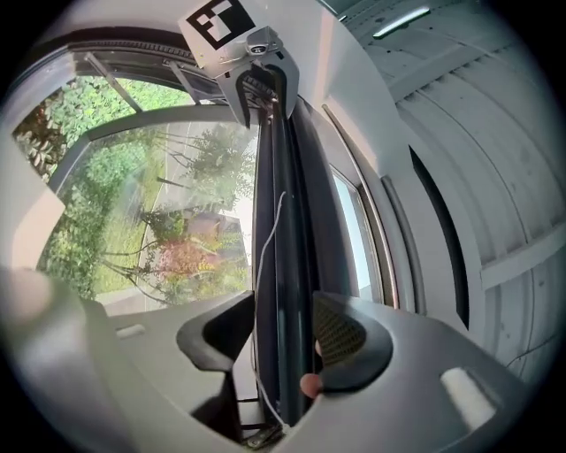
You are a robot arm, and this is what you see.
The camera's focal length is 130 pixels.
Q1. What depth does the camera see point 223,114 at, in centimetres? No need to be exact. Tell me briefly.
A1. Looking through the camera, point 223,114 is about 31 cm away.

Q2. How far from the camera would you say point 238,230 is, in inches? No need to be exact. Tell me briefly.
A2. Seen from the camera, point 238,230 lies at a depth of 9 in.

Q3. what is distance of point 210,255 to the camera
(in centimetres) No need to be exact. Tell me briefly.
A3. The estimated depth of point 210,255 from the camera is 20 cm.

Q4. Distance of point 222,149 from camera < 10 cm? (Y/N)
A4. N.

